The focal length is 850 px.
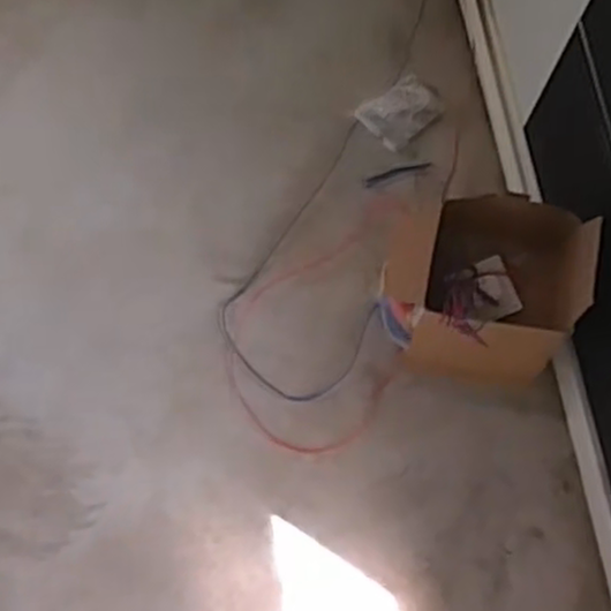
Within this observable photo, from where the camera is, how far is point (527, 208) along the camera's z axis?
114.5cm

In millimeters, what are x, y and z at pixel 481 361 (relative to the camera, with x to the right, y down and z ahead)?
(248, 83, 1213)

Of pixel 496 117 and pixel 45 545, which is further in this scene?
pixel 496 117

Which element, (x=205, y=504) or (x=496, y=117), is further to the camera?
(x=496, y=117)

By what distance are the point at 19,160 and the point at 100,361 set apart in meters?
0.344

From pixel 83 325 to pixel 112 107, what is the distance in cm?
34.7

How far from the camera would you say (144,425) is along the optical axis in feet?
3.950

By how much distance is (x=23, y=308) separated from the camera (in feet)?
4.161

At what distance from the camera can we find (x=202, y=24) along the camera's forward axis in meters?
1.400

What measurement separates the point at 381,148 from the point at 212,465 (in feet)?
1.783

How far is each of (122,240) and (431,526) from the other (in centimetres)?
62.8

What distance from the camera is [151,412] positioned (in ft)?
3.975

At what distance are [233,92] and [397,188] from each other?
0.294 m

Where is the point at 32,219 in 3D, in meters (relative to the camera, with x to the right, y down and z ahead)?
(-0.419, -0.127, 1.317)

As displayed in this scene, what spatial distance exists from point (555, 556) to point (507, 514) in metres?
0.086

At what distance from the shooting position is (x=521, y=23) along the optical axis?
50.12 inches

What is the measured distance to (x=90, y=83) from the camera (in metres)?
1.371

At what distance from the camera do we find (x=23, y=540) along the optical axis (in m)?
1.136

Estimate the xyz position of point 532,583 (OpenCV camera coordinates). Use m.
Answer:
(0.317, 0.389, 1.149)

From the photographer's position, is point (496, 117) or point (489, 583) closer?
point (489, 583)

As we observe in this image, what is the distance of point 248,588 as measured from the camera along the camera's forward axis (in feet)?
3.728
